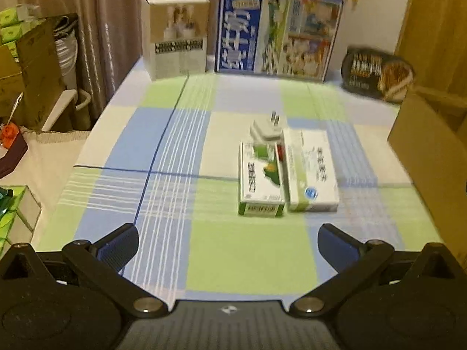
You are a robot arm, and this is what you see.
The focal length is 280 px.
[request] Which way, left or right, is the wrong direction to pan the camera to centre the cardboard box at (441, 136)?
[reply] Left
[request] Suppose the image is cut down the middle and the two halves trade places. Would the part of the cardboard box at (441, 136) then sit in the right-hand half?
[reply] No
